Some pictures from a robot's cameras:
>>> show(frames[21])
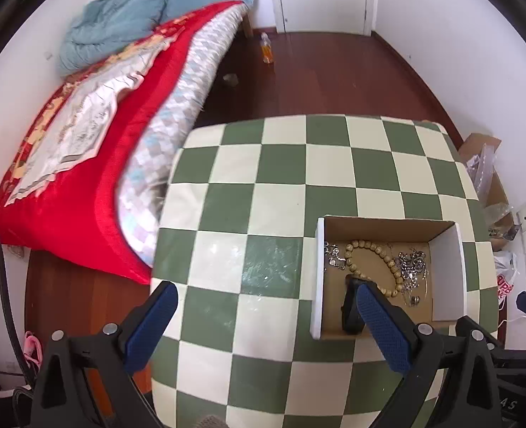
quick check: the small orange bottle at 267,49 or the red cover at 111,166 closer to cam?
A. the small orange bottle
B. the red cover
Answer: B.
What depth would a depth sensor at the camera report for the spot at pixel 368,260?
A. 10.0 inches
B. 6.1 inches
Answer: A.
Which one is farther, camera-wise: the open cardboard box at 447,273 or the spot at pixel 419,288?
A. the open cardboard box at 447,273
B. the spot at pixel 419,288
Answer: B.
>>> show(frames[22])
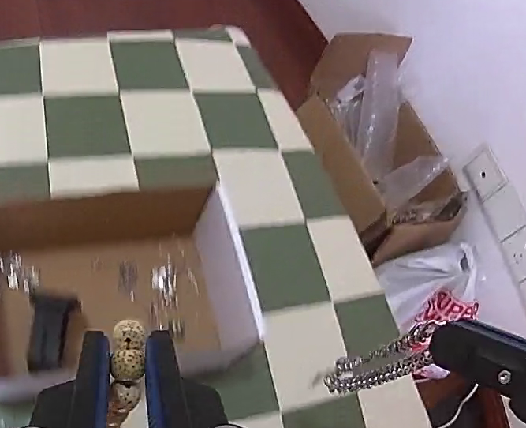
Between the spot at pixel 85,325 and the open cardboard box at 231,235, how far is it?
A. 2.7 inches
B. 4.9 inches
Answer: B.
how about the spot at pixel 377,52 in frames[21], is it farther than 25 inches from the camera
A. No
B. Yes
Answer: B.
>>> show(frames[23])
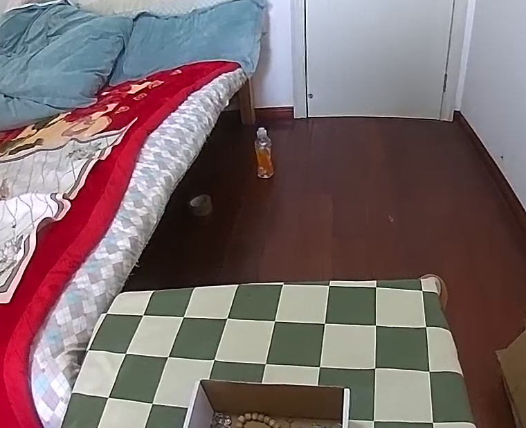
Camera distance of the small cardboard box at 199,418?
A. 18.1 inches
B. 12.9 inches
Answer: A.
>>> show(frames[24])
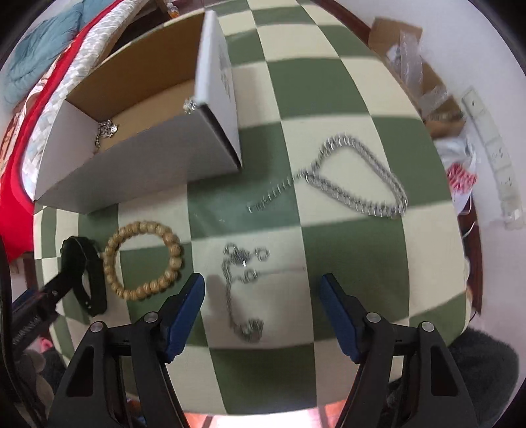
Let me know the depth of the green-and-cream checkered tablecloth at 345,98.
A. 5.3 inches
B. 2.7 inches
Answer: A.
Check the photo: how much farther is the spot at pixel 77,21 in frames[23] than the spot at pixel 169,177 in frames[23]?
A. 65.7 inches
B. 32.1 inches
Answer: B.
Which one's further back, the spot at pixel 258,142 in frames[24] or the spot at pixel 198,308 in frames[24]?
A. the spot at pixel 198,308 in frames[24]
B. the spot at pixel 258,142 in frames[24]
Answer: B.
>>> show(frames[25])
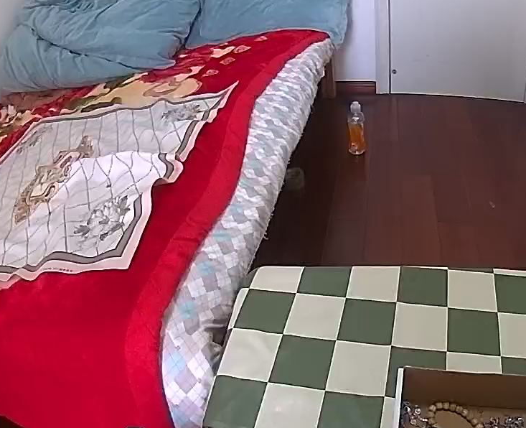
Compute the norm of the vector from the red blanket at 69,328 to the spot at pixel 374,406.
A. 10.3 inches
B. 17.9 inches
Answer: B.
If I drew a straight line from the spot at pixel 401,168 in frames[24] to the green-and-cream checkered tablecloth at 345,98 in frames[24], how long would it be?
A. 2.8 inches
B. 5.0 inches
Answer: A.
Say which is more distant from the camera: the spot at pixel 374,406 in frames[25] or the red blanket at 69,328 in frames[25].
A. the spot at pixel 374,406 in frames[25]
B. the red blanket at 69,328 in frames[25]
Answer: B.
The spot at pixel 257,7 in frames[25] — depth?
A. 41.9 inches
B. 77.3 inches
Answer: B.
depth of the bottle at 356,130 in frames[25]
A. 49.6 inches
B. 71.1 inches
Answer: B.
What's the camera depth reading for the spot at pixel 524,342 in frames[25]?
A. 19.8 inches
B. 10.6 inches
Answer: A.
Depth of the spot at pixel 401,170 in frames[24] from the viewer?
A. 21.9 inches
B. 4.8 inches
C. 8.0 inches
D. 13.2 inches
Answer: B.
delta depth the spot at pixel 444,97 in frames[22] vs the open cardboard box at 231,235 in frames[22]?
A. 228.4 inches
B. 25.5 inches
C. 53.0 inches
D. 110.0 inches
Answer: B.
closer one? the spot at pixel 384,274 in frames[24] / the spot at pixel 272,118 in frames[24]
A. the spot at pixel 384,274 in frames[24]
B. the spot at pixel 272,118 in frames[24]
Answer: A.
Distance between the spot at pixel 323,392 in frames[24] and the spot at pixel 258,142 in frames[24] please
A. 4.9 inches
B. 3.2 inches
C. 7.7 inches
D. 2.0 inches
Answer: C.
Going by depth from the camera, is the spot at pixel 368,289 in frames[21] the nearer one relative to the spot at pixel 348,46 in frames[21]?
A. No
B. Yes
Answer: B.
